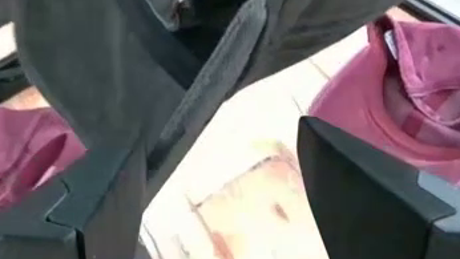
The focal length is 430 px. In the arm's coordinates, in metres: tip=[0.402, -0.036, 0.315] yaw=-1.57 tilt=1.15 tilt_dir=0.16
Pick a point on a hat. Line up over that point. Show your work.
Hat: at (447, 94)
Spot straight below the gripper: below the picture
Offset right in the picture ≈ 0.160 m
Offset up in the picture ≈ 0.226 m
Picture right, in the arm's axes = (cos(yaw), sin(yaw)) = (cos(-1.57), sin(-1.57)) = (0.001, -1.000)
Picture up, in the arm's axes = (-sin(yaw), cos(yaw)) = (1.000, 0.001)
Move = offset right * picture right + offset up * picture up = 0.160 * (0.001, -1.000) + 0.226 * (1.000, 0.001) = (0.226, -0.160) m
Target = tip + move = (0.402, -0.036) + (0.226, -0.160) = (0.628, -0.196) m
Length of the move = sqrt(0.226^2 + (-0.160)^2) = 0.277 m
Lined up already (within 0.02 m)? 0.277 >= 0.02, so no
